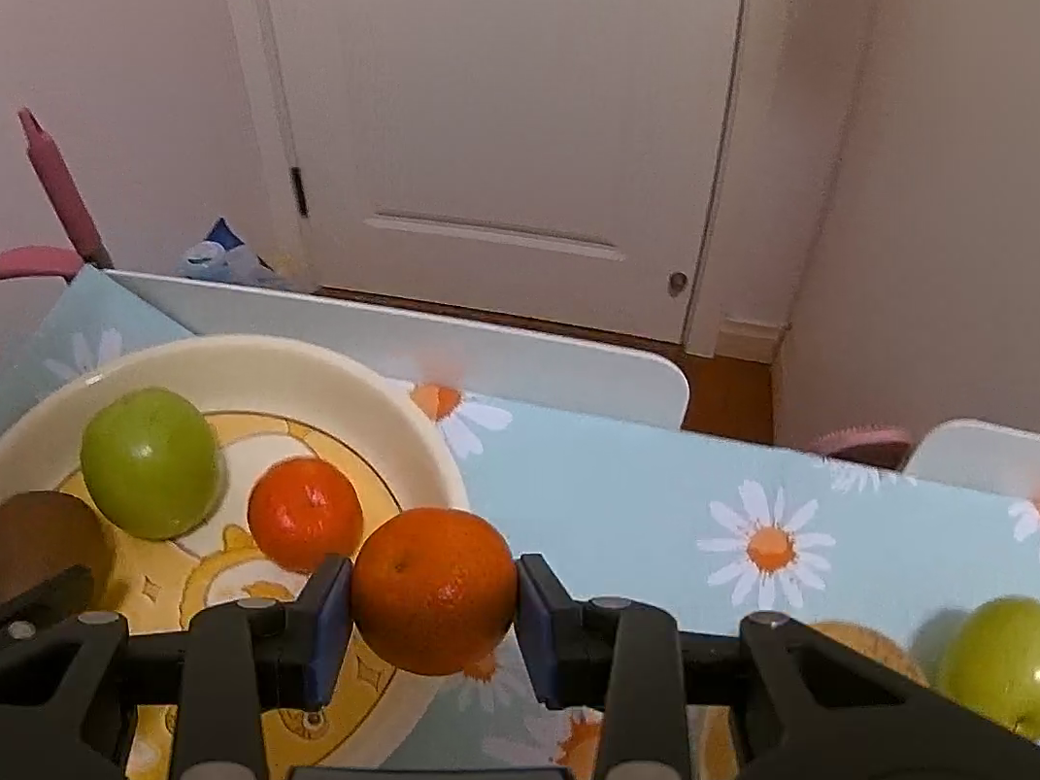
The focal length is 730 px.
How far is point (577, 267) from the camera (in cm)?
131.3
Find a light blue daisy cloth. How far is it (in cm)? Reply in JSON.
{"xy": [711, 531], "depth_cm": 25.3}
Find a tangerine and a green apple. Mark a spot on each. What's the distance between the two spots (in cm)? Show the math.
Tangerine: pixel (436, 571), depth ≈ 12.5 cm
Green apple: pixel (150, 457), depth ≈ 23.7 cm
Difference across the image ≈ 9.7 cm
Depth difference = 23.7 - 12.5 = 11.2 cm
Total distance = sqrt(difference across the image^2 + depth difference^2) = sqrt(9.7^2 + 11.2^2) = 14.8 cm
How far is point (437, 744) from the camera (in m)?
0.21
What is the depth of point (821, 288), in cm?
104.2
